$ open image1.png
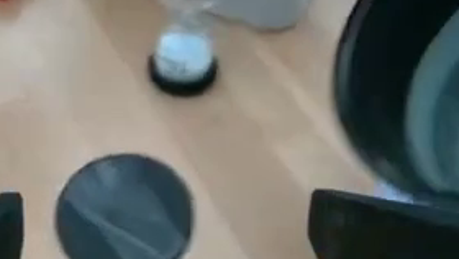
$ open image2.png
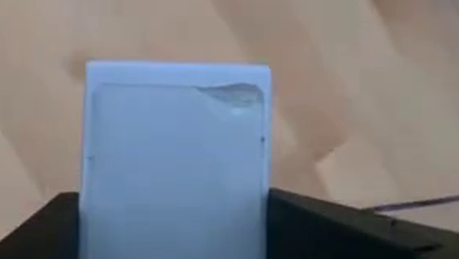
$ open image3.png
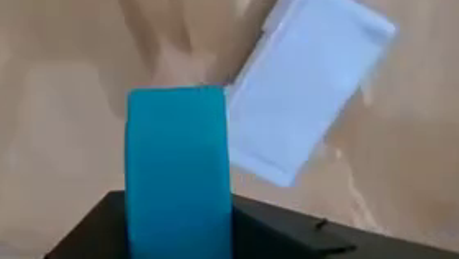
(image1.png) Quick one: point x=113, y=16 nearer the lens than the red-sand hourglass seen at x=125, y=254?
nope
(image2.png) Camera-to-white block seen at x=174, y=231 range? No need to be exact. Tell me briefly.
About 10 cm from the camera.
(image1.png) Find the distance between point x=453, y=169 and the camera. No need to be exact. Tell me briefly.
24 cm.
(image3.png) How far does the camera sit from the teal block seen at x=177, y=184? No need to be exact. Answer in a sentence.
I'd say 9 cm.
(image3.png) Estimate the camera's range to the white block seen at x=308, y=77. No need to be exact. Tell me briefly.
Around 18 cm.
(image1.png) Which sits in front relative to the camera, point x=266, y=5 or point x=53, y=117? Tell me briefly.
Closer: point x=53, y=117
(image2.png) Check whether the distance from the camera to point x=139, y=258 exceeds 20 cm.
nope
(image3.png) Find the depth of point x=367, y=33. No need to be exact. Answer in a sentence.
I'd say 17 cm.
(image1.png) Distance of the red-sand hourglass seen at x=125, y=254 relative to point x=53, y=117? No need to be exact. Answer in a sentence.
I'd say 18 cm.
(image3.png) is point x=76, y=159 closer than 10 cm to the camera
nope
